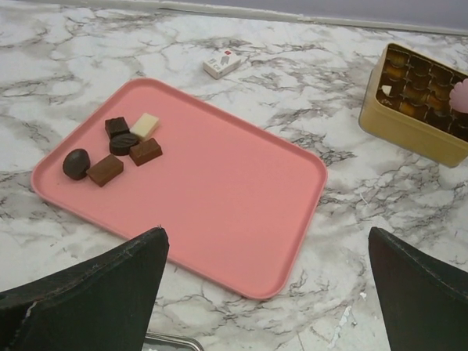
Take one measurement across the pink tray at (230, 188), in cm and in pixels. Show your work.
True span ≈ 30.9 cm
Edge pixels: (75, 129), (303, 236)
Span in pixels = sqrt((303 - 75)^2 + (236 - 129)^2) = 252 px
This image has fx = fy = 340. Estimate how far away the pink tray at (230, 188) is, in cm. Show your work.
Depth = focal length * true span / span in pixels = 340 * 30.9 / 252 = 41.7 cm
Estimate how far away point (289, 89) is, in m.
0.557
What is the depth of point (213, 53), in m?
0.558
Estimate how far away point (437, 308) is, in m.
0.084
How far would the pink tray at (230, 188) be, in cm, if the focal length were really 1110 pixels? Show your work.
Depth = focal length * true span / span in pixels = 1110 * 30.9 / 252 = 136.1 cm
